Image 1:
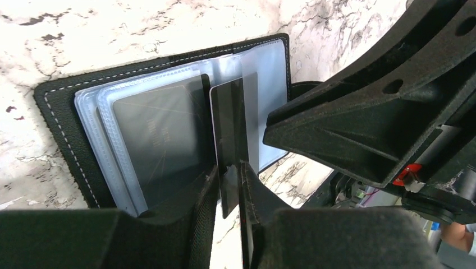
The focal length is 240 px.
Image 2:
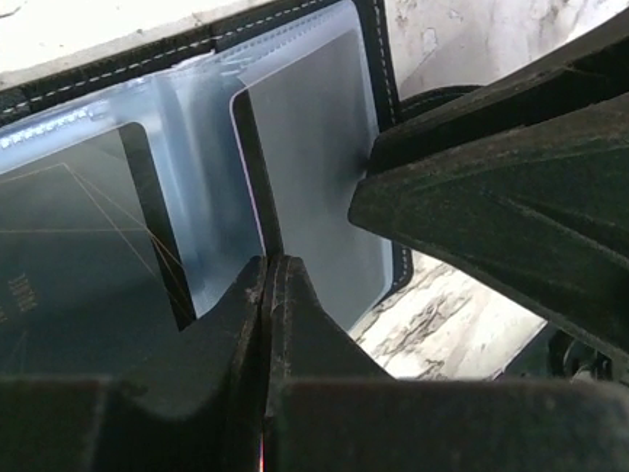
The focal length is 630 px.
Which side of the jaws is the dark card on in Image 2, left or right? left
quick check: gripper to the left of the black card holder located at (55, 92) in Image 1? no
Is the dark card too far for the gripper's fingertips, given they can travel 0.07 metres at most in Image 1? no
